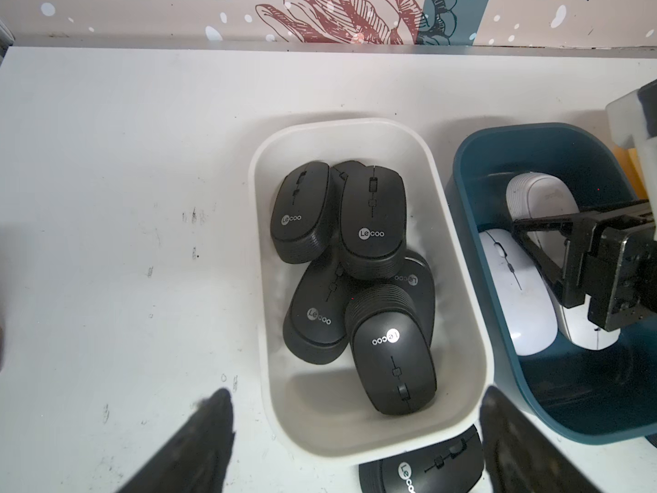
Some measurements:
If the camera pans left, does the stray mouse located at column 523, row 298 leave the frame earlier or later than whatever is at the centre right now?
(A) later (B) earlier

B

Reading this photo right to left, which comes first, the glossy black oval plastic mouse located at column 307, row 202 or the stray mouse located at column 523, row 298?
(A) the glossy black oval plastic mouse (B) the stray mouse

B

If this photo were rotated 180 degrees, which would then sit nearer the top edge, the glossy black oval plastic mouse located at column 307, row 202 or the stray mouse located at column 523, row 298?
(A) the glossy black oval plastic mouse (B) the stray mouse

B

